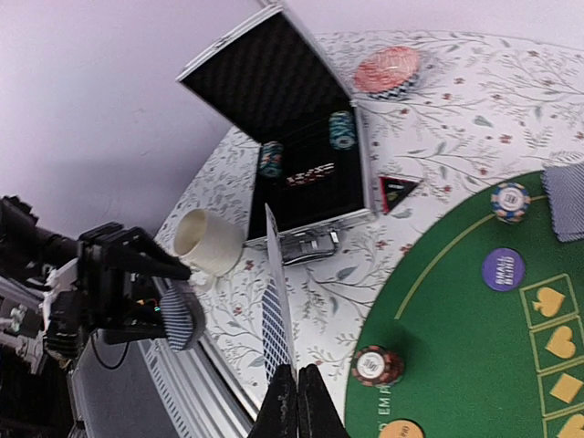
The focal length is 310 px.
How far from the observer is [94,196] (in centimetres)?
66.7

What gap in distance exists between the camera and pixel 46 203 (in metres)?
0.593

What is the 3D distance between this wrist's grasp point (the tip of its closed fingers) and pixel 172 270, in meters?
0.188

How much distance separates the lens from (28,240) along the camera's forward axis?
0.684ft

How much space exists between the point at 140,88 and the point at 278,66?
41.2 centimetres

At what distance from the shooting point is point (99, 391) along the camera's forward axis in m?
0.600

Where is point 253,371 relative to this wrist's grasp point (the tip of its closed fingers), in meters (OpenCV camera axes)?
(-0.058, 0.164, 0.303)

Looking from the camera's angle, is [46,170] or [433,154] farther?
[46,170]

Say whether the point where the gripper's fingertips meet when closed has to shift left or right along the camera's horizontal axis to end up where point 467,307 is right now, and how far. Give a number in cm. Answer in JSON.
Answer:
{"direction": "right", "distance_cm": 18.0}

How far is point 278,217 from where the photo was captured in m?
0.485

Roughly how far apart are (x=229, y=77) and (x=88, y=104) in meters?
0.401

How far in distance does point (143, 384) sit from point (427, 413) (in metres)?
0.528

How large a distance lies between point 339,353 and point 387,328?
0.065 meters

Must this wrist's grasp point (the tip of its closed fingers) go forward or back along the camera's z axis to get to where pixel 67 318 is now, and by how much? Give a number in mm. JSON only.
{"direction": "forward", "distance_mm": 67}

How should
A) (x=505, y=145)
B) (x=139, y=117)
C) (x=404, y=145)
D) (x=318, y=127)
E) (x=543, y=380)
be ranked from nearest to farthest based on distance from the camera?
(x=543, y=380) → (x=505, y=145) → (x=404, y=145) → (x=318, y=127) → (x=139, y=117)

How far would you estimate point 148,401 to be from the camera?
19.13 inches

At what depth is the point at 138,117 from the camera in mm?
665

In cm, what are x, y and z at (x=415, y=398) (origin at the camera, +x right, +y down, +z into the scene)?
(12.6, 18.7, 26.7)

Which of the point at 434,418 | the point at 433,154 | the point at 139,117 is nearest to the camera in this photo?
the point at 434,418

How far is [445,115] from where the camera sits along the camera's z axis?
1.324 feet

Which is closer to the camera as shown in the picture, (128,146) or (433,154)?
(433,154)

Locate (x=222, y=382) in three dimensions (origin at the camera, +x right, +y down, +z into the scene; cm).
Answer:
(-11.2, 25.9, 43.1)

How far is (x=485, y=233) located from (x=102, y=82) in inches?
30.80

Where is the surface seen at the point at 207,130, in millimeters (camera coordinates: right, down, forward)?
(-230, -233, 789)

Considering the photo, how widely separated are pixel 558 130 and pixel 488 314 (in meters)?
0.253

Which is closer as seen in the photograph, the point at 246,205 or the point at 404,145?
the point at 404,145

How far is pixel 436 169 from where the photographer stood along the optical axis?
14.88 inches
